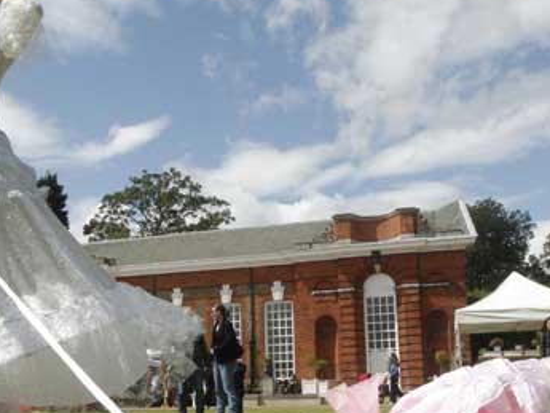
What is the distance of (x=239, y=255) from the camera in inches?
1603

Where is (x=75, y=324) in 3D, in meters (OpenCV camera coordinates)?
(-1.25, 0.74, 5.13)

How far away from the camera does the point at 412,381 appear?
35.9 m

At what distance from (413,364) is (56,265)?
32.5 meters

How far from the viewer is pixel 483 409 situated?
8.01 ft

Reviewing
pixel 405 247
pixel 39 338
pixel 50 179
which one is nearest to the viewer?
pixel 39 338

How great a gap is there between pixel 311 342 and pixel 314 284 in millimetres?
2756

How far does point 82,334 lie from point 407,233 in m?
33.3

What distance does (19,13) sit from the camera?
19.3 ft

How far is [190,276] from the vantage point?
137 feet

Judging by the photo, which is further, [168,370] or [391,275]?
[391,275]

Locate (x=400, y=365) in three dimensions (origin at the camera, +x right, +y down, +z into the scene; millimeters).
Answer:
(5710, 7227, 36530)

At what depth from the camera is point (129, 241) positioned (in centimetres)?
4688

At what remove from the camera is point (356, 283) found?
38086mm

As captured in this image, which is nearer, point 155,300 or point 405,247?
point 155,300

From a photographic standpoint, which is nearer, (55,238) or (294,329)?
(55,238)

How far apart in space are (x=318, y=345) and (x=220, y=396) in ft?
81.2

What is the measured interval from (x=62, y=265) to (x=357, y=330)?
3304 centimetres

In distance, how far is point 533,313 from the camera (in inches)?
664

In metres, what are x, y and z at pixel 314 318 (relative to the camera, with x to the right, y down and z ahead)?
(1.91, 5.36, 38.86)

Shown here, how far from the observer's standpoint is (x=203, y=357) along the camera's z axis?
1555 cm

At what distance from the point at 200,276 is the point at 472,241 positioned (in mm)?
13779

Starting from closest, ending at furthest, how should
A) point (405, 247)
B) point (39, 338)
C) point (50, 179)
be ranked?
1. point (39, 338)
2. point (405, 247)
3. point (50, 179)
